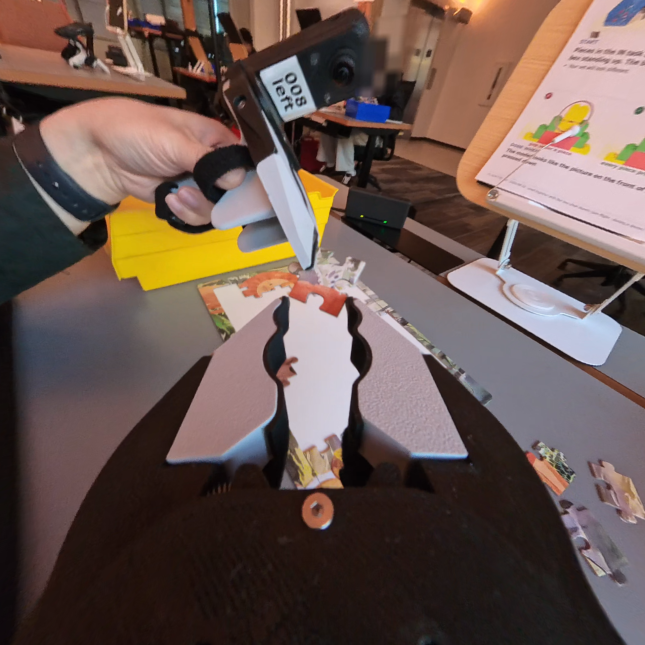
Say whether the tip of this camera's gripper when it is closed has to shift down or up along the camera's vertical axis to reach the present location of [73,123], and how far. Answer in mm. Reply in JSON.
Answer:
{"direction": "up", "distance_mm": 115}

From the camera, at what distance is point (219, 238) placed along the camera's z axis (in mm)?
336

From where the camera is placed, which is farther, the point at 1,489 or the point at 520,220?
the point at 520,220

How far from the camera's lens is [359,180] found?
2.44 metres

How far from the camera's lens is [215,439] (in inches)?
2.63

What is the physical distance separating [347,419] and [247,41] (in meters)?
4.92

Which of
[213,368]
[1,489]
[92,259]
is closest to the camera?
[213,368]

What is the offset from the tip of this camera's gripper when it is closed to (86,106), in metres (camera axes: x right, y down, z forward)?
(-0.151, -0.127, 0.022)

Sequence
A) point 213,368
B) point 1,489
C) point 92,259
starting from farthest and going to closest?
point 92,259 > point 1,489 > point 213,368

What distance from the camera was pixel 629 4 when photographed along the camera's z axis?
0.27m

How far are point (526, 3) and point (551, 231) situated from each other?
7.48 m

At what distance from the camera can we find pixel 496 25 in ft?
16.24

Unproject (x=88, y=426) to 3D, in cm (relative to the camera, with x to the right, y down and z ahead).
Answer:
(-18.0, 8.0, 20.8)

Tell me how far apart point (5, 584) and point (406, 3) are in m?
7.37

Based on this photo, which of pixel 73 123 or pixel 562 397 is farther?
pixel 562 397

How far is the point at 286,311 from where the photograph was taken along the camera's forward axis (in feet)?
0.41

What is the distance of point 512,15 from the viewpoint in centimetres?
473.8

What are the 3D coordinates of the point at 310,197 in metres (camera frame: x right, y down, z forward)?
(-0.016, -0.172, 0.372)

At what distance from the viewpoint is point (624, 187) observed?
27.2cm

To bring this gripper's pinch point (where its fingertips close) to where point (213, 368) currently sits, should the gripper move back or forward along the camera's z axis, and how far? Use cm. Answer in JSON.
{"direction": "back", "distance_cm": 6.5}

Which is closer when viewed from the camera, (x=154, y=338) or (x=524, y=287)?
(x=154, y=338)

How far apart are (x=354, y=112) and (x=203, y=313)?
2.35m

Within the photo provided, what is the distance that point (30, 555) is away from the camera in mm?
153

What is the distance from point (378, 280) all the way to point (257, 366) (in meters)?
0.35

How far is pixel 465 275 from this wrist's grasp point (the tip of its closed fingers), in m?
0.40

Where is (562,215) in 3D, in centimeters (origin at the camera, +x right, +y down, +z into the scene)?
(26.3, -11.7, 29.6)

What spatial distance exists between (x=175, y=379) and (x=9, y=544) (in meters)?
0.13
